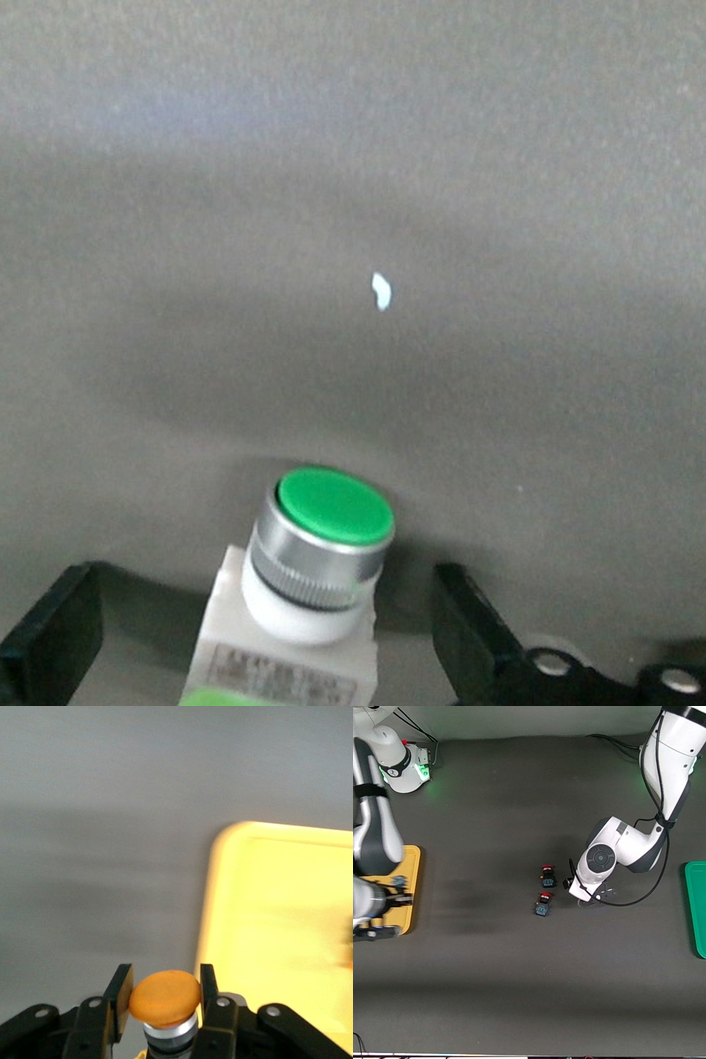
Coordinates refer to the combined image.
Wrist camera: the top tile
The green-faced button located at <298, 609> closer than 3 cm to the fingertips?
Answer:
No.
